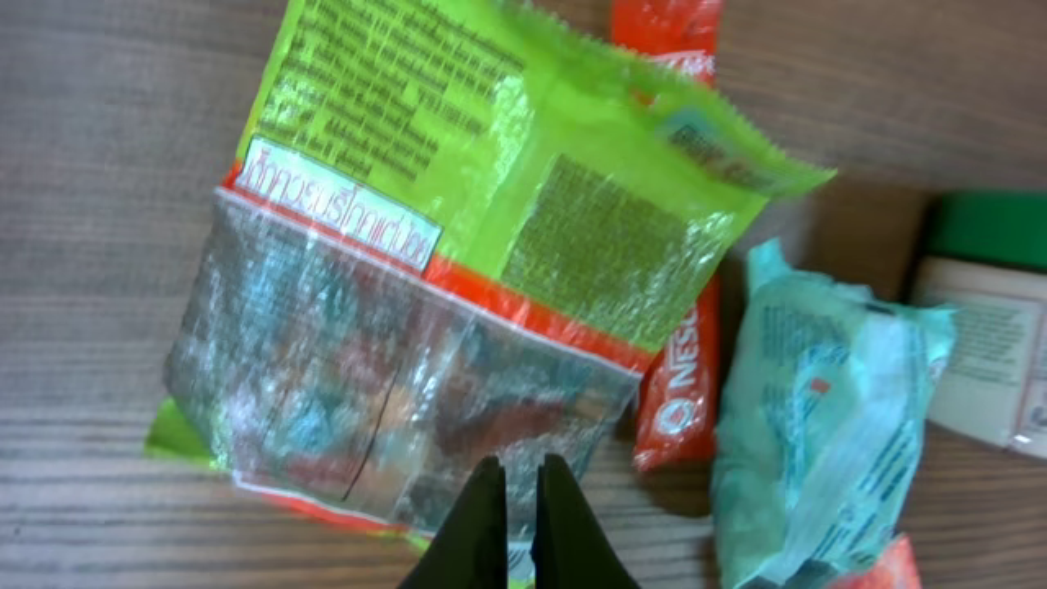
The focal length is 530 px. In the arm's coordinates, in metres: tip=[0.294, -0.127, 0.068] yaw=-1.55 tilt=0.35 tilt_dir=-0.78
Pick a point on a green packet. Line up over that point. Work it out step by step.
Green packet: pixel (496, 188)
Spot straight below the gripper: (473, 378)
Gap right in the image: about 0.008 m
Gap up in the image: about 0.051 m
Image right, in the arm's axes = (cos(yaw), sin(yaw)) = (cos(-1.55), sin(-1.55)) = (0.021, -1.000)
Image up, in the arm's axes = (-sin(yaw), cos(yaw)) = (1.000, 0.021)
Move = gap right * image right + gap up * image up = 0.008 * (0.021, -1.000) + 0.051 * (1.000, 0.021) = (0.051, -0.007) m
New position = tip + move = (0.294, -0.127) + (0.051, -0.007) = (0.345, -0.134) m
Distance to move = sqrt(0.051^2 + (-0.007)^2) = 0.051 m
Lined up before moving (within 0.02 m)? 0.051 >= 0.02, so no
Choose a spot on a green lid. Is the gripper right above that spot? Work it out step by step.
Green lid: pixel (987, 228)
Spot straight below the gripper: (473, 378)
Gap right in the image: about 0.171 m
Gap up in the image: about 0.039 m
Image right, in the arm's axes = (cos(yaw), sin(yaw)) = (cos(-1.55), sin(-1.55)) = (0.021, -1.000)
Image up, in the arm's axes = (-sin(yaw), cos(yaw)) = (1.000, 0.021)
Move = gap right * image right + gap up * image up = 0.171 * (0.021, -1.000) + 0.039 * (1.000, 0.021) = (0.043, -0.170) m
New position = tip + move = (0.294, -0.127) + (0.043, -0.170) = (0.337, -0.297) m
Distance to move = sqrt(0.043^2 + (-0.170)^2) = 0.175 m
Lined up (within 0.02 m)? 0.175 >= 0.02, so no
